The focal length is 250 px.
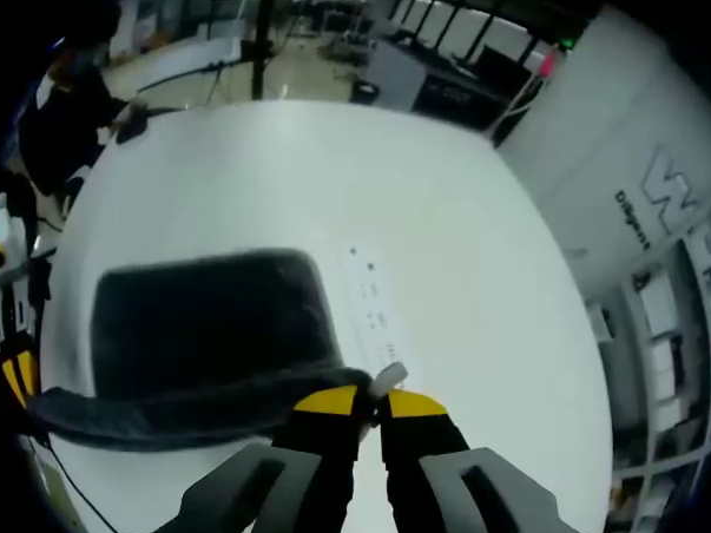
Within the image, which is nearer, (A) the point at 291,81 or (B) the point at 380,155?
(B) the point at 380,155

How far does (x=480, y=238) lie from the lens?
0.444m

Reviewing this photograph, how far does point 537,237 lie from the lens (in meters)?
0.525

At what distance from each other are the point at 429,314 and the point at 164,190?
477 mm

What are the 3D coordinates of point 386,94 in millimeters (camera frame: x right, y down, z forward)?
(294, -1737, 2074)

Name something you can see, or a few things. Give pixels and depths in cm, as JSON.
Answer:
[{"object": "table", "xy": [442, 215], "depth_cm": 44.4}]

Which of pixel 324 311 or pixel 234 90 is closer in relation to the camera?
pixel 324 311

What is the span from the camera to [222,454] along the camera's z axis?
0.185m

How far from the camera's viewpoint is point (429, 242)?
0.399m

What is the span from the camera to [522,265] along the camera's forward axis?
448mm

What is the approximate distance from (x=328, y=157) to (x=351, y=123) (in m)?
0.171

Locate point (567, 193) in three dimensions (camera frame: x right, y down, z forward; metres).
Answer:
(2.015, -0.719, 1.666)

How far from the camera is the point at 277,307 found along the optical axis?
26.7 centimetres

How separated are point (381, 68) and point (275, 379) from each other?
9.427ft

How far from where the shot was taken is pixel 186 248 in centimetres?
28.8

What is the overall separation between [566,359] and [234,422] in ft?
1.968

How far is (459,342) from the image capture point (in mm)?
323

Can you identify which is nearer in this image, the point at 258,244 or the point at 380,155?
the point at 258,244
